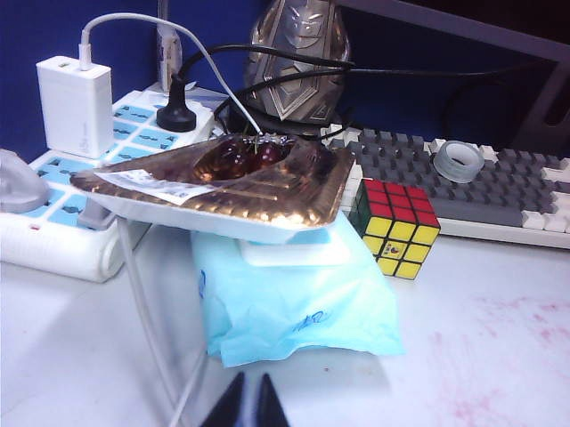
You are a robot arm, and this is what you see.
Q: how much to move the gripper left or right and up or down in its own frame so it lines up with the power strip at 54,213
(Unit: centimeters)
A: Left by 15.1 cm, down by 5.2 cm
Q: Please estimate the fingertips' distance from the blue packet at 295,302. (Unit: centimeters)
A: 13.7 cm
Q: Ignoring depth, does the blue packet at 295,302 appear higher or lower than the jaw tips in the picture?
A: Higher
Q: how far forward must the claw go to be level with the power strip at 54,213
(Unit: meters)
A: 0.172 m
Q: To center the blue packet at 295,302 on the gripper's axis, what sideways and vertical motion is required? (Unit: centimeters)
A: Right by 1.0 cm, down by 7.7 cm
